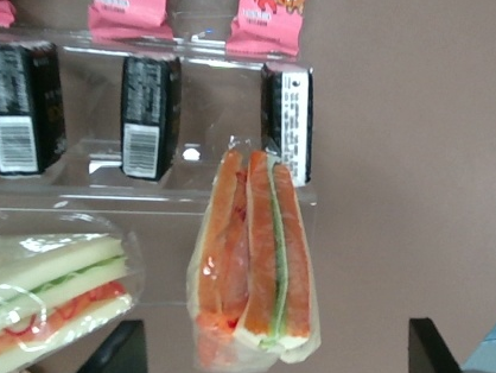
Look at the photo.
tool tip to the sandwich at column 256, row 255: 6.0 cm
